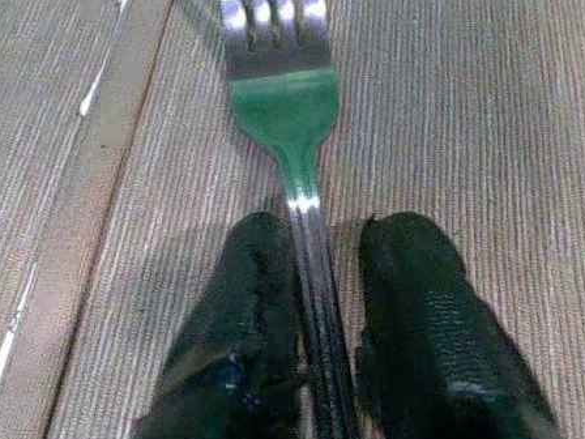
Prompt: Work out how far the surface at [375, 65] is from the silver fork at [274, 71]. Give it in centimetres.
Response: 2.4 centimeters.

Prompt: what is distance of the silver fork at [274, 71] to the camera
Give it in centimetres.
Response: 11.7 centimeters.

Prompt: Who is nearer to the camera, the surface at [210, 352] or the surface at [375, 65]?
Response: The surface at [210, 352].

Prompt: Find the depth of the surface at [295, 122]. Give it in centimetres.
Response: 11.3 centimeters.

